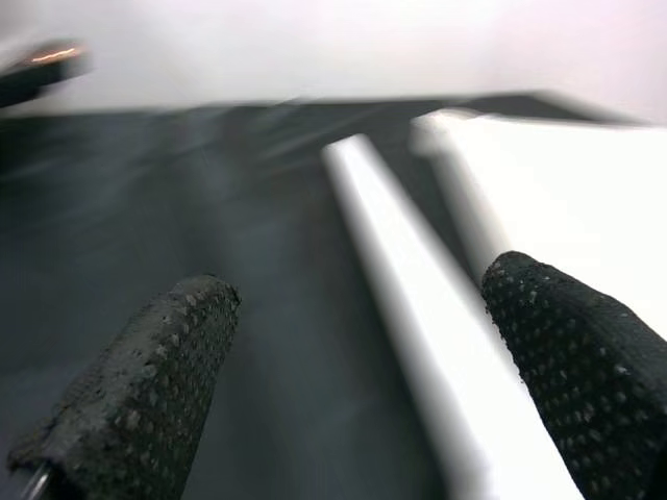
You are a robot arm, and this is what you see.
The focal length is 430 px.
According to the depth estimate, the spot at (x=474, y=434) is 18.9 centimeters from the camera.
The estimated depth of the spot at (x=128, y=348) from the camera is 6.4 centimeters.
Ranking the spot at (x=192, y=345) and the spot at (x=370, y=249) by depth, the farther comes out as the spot at (x=370, y=249).
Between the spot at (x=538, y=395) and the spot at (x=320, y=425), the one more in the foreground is the spot at (x=538, y=395).
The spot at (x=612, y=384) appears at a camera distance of 6.1 centimeters.
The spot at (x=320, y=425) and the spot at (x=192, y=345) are 13.5 centimeters apart.
